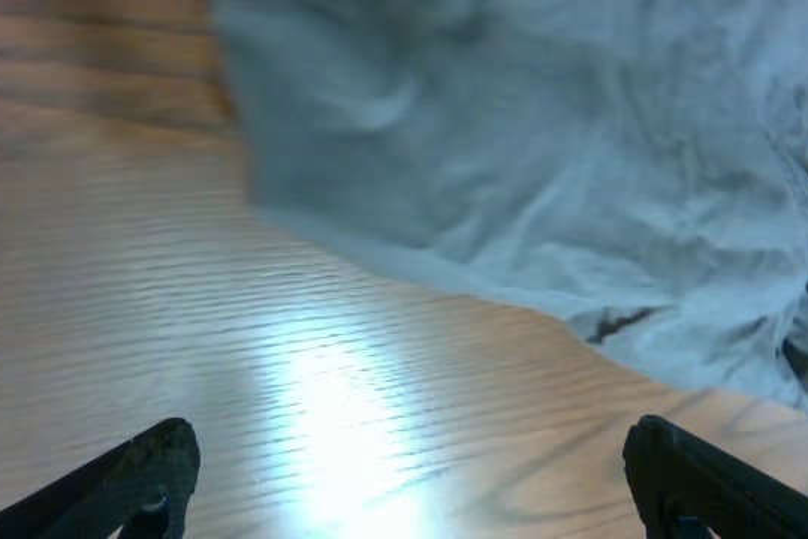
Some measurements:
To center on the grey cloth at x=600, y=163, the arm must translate right.
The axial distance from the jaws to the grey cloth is 7 inches.
